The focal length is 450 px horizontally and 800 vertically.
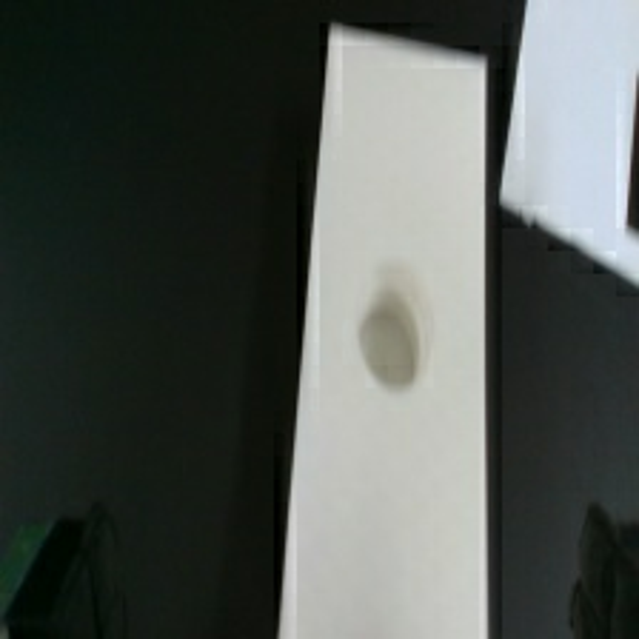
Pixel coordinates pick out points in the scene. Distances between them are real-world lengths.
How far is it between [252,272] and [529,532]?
0.117 metres

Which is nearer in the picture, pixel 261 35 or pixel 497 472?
pixel 497 472

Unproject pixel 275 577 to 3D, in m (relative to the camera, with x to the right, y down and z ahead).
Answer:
(-0.017, 0.052, 0.158)

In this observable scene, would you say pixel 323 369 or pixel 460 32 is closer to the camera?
pixel 323 369

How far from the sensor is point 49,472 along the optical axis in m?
0.163

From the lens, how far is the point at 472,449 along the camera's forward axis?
13.9 centimetres

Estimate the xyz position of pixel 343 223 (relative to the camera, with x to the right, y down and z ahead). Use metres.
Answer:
(0.007, -0.017, 0.152)

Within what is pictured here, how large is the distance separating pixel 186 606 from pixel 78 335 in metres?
0.072

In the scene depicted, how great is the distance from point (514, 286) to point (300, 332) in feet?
0.285

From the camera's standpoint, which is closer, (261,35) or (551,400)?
(551,400)

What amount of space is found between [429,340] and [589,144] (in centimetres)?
10.5

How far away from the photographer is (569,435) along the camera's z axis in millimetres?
171

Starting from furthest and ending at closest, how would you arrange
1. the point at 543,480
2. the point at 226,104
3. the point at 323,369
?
1. the point at 226,104
2. the point at 543,480
3. the point at 323,369

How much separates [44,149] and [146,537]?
0.104 metres

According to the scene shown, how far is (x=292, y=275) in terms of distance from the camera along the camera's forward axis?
181 millimetres

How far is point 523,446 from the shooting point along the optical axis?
16.9 cm

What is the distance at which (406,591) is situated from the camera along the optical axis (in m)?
0.130

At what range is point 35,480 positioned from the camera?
162mm

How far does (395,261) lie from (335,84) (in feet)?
0.141

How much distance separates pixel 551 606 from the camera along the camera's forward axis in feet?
0.518

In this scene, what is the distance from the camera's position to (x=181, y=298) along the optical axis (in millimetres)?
178

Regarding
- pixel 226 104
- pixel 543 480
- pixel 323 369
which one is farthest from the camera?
pixel 226 104

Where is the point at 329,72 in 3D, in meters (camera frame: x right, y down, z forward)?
(0.002, -0.049, 0.163)
